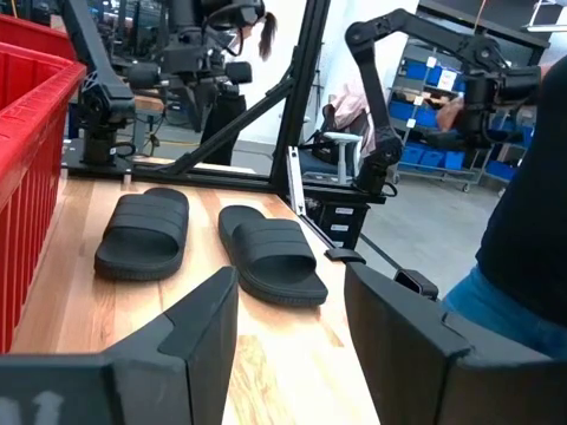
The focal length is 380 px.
Point (229, 167) appears at a camera distance of 93.2 cm.
In this photo, of point (427, 350) and point (418, 261), the more distant one is point (418, 261).
Seen from the camera, point (414, 250) lies at a depth of 319.4 cm.
Of the pair point (60, 47) and point (380, 308), the one farther out is point (60, 47).
Point (131, 164) appears at a camera distance of 73.7 cm.
Measured in 3D, the distance from point (131, 164) to point (418, 261) is 269.9 cm.
